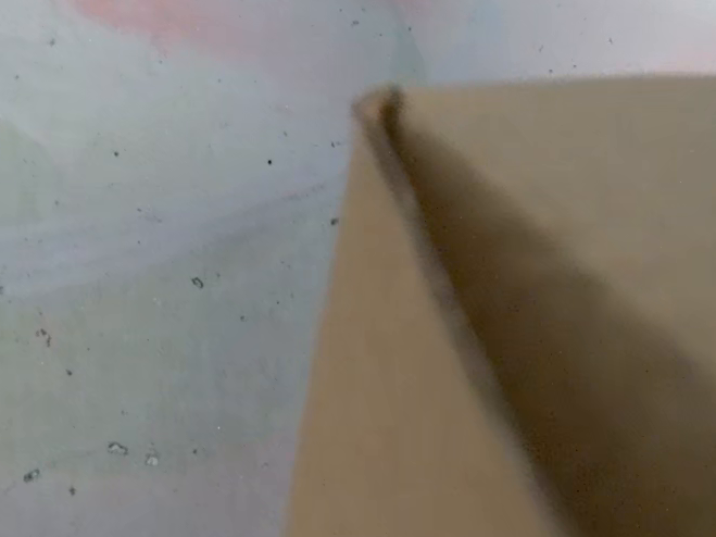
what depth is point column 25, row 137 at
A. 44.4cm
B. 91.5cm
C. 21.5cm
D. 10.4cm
C.
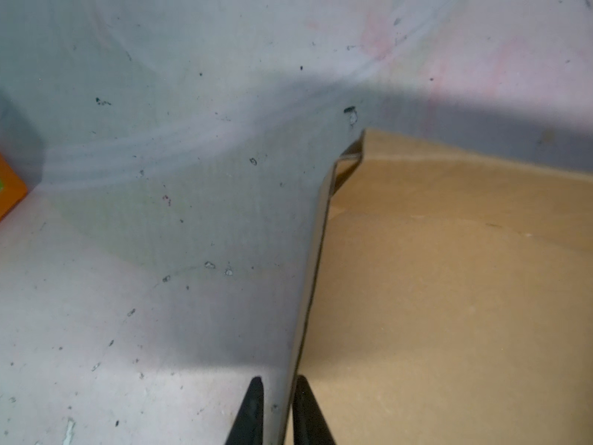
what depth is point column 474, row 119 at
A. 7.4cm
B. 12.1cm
B.
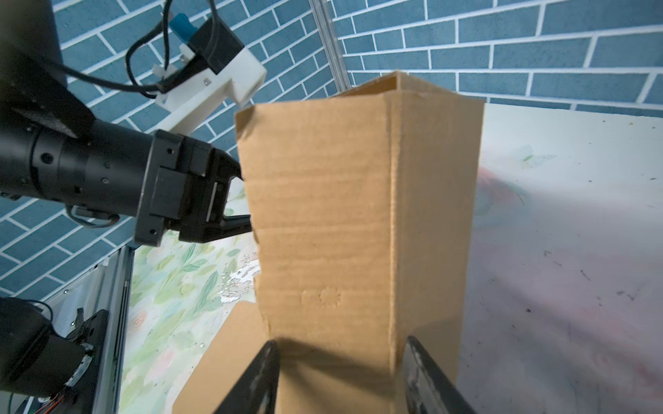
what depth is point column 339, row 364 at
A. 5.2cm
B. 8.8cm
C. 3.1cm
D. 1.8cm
B.
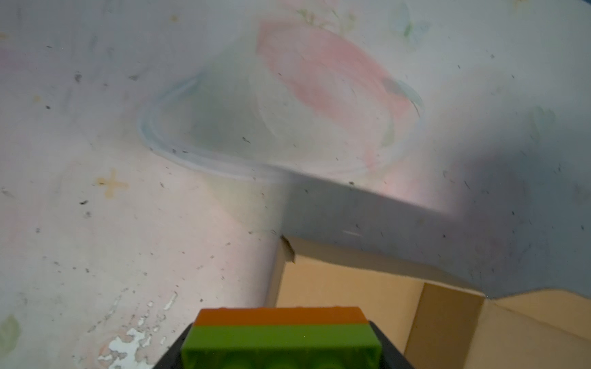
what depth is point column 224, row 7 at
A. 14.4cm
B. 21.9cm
B.
